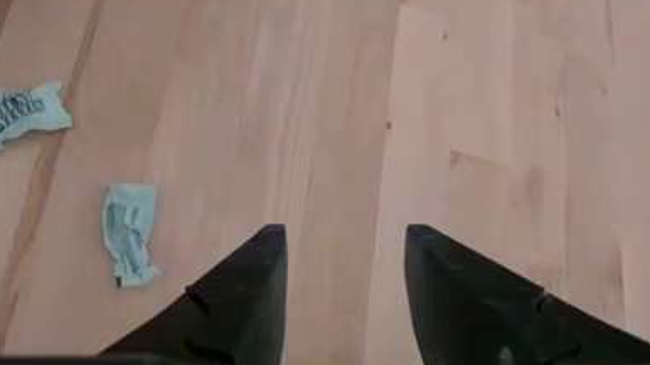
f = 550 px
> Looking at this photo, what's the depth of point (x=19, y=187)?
27.2 centimeters
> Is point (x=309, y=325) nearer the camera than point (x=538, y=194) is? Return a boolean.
True
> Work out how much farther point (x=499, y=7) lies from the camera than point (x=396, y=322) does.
7.8 centimeters
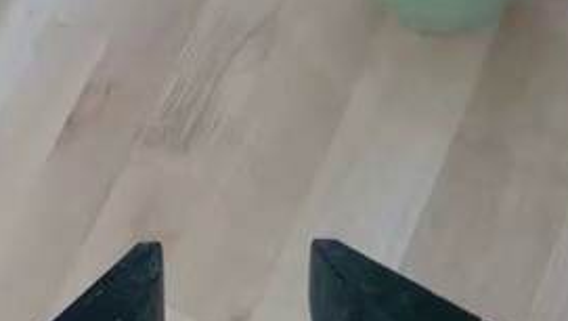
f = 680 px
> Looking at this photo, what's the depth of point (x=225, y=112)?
32.8 centimeters
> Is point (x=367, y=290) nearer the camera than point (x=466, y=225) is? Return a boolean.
True
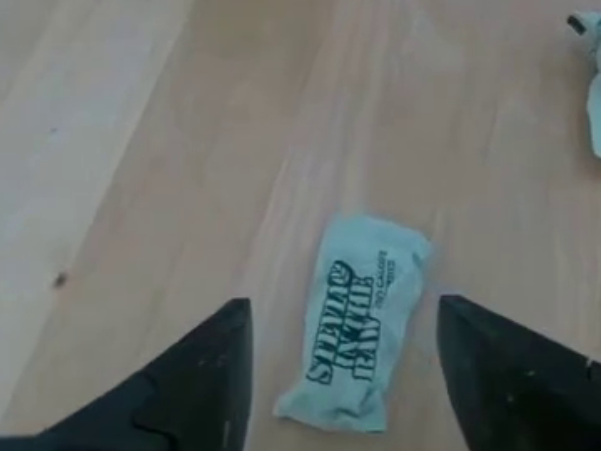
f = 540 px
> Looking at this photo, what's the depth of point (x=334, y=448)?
12.9 centimeters
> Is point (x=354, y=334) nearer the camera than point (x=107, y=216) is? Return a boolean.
True
